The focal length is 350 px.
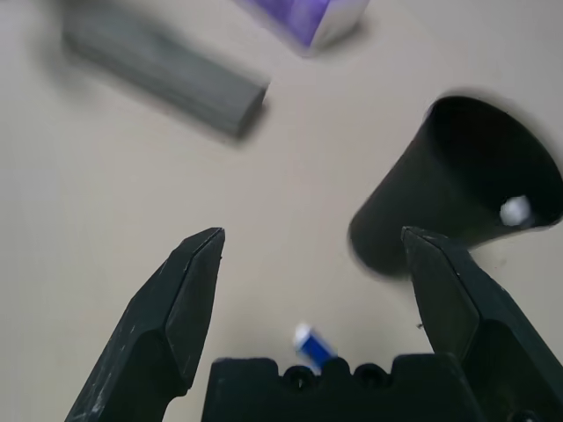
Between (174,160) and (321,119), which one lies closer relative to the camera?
(174,160)

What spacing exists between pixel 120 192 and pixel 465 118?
22.4 cm

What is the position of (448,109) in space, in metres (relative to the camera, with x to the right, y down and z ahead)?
(0.095, -0.056, 0.193)

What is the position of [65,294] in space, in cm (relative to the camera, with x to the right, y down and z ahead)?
(-12.3, 4.9, 19.9)

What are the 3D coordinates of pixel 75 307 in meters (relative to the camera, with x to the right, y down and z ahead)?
(-0.117, 0.056, 0.198)

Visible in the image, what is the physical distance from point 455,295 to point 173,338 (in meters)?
0.070

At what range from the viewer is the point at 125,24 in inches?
11.04

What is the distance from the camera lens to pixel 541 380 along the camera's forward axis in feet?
0.209

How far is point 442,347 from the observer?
0.092 meters

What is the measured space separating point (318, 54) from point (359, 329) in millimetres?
278

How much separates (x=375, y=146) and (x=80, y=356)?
0.280m

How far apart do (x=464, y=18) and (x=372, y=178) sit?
1.193 ft

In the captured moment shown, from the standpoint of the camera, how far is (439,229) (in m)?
0.187

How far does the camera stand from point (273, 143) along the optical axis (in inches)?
11.58

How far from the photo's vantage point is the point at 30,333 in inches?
7.32

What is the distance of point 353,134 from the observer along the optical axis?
325 mm

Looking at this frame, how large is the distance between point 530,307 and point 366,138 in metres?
0.199

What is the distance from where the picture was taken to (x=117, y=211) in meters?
0.231

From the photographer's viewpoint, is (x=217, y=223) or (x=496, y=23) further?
(x=496, y=23)

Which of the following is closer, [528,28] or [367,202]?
[367,202]

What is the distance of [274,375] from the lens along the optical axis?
2.38 inches

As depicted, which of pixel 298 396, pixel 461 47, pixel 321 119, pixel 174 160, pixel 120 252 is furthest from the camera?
pixel 461 47

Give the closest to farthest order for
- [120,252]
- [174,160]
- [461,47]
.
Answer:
[120,252]
[174,160]
[461,47]
